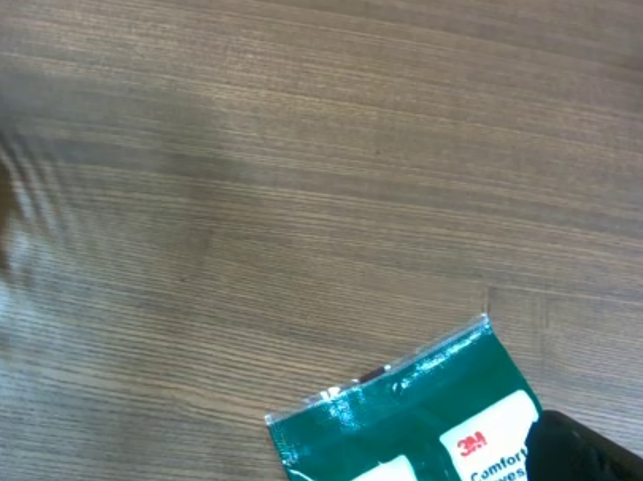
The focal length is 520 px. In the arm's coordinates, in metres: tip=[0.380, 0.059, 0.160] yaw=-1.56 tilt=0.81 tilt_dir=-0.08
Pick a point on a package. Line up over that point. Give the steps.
Package: at (402, 451)
Spot straight below the gripper: (228, 446)
Gap right in the picture ≈ 0.089 m
Gap up in the picture ≈ -0.002 m
Picture right, in the arm's axes = (cos(yaw), sin(yaw)) = (cos(-1.56), sin(-1.56)) = (0.011, -1.000)
Picture up, in the arm's axes = (-sin(yaw), cos(yaw)) = (1.000, 0.011)
Move = gap right · picture right + gap up · picture up = 0.089 · (0.011, -1.000) + (-0.002) · (1.000, 0.011) = (-0.001, -0.089) m
New position = tip + move = (0.380, 0.059) + (-0.001, -0.089) = (0.379, -0.030) m
Length of the move = √((-0.001)² + (-0.089)²) = 0.089 m
Lined up before the move (within 0.02 m)? 0.089 ≥ 0.02, so no
